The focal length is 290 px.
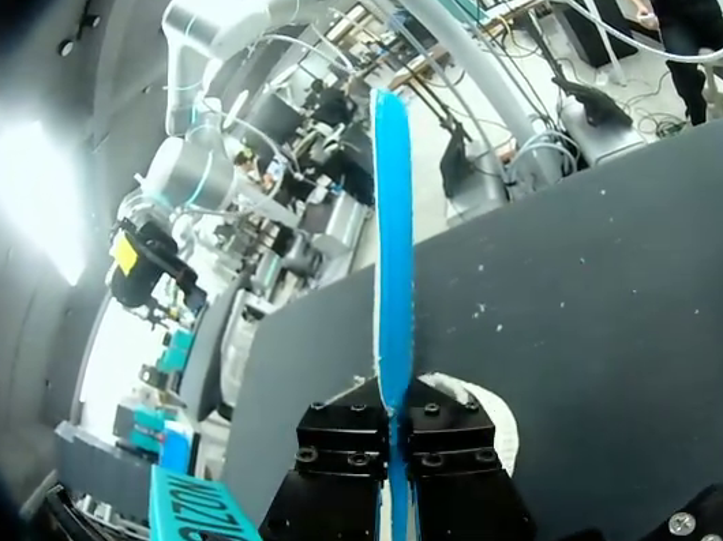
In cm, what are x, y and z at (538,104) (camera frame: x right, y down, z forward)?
(56.9, -56.6, 70.9)

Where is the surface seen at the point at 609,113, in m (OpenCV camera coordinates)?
(0.739, -0.498, 0.535)

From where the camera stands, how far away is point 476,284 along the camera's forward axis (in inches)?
8.87

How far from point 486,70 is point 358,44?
3838 mm

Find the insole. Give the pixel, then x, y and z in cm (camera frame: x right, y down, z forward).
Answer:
[389,255], at (0.8, -0.4, 7.9)

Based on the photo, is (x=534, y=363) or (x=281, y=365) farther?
(x=281, y=365)

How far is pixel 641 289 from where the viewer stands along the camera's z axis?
11.2 centimetres

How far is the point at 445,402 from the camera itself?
0.082 metres

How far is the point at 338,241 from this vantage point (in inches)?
77.78

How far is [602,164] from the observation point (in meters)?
0.168

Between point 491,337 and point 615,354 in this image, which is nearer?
point 615,354

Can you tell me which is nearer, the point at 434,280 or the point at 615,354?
the point at 615,354

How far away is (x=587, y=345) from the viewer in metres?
0.130

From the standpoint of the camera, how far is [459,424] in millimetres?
70

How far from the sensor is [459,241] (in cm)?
26.7

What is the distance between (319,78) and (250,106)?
1.577 m

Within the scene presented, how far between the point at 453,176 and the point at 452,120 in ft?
1.283

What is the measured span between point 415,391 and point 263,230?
4.004 m
